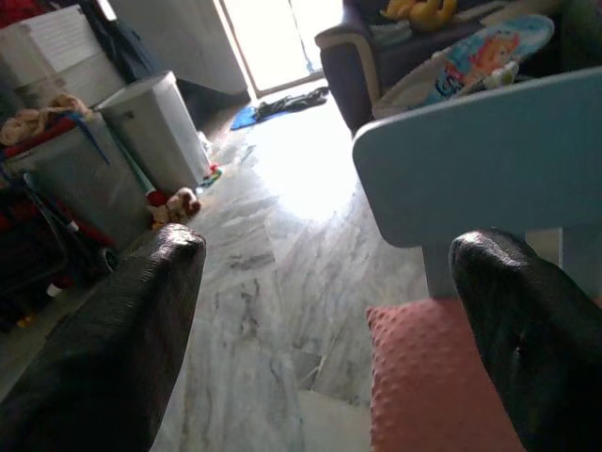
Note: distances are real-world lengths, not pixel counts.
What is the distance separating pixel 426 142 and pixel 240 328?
867 millimetres

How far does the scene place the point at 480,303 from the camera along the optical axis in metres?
0.086

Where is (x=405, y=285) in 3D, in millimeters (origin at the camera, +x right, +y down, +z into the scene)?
(283, 170, 1080)

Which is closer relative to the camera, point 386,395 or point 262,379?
point 386,395

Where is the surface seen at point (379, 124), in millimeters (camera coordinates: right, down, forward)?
(94, -127, 485)

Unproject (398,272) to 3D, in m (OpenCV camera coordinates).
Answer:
(0.273, 0.138, 1.124)

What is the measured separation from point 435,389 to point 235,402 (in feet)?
2.130

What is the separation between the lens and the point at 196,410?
0.994m

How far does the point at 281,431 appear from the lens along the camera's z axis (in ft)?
2.899

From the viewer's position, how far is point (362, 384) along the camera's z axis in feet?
2.976

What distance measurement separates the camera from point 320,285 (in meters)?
1.185

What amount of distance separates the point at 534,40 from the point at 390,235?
1.218m

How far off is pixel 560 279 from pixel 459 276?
2.8 cm

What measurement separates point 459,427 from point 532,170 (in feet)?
1.034

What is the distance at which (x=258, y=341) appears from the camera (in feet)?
3.596

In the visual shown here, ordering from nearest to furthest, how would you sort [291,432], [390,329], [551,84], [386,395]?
[551,84]
[386,395]
[390,329]
[291,432]

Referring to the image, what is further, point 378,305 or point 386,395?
point 378,305

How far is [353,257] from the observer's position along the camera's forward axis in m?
1.234

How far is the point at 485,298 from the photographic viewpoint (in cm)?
8.4

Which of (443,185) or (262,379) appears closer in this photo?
(443,185)

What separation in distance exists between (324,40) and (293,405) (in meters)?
1.488

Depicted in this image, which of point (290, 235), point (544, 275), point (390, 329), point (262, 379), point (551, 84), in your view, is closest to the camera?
point (544, 275)

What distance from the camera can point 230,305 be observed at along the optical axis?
1.244 metres
